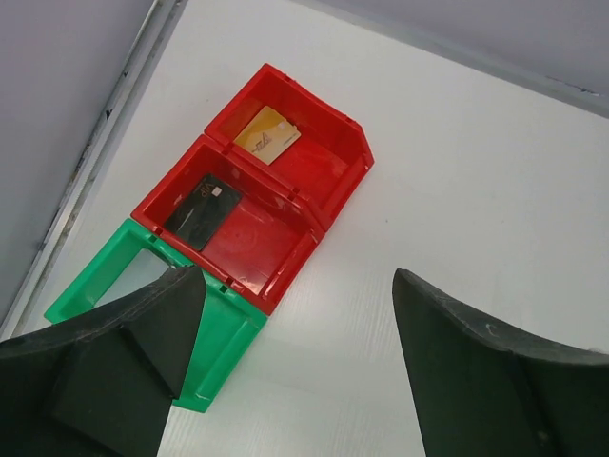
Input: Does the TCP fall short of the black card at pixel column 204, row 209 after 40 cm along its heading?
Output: no
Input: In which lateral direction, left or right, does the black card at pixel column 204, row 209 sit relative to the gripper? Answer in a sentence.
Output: Relative to my fingers, the black card at pixel column 204, row 209 is on my left.
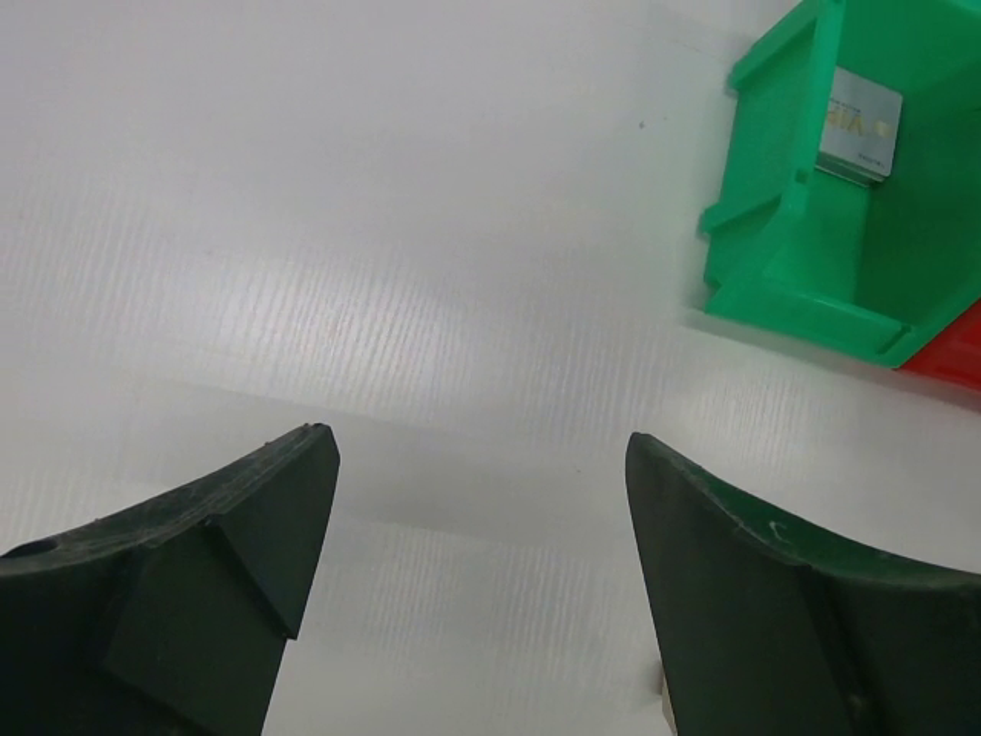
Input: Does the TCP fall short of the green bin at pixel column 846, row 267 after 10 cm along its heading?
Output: yes
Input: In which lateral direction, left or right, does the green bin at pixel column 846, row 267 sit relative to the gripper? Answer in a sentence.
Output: Relative to my fingers, the green bin at pixel column 846, row 267 is on my right.
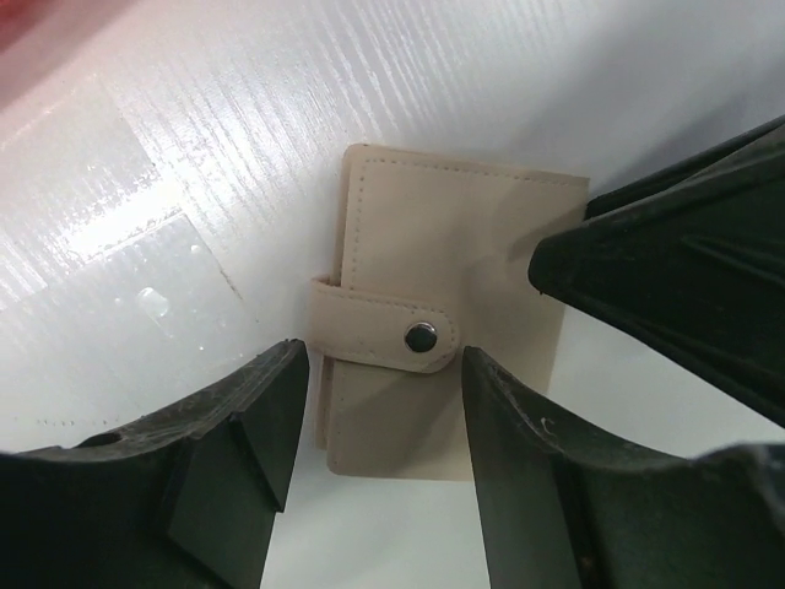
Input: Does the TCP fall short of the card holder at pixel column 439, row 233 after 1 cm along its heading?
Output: yes
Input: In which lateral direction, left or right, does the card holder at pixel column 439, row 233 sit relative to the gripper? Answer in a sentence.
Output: Relative to my fingers, the card holder at pixel column 439, row 233 is on my right.
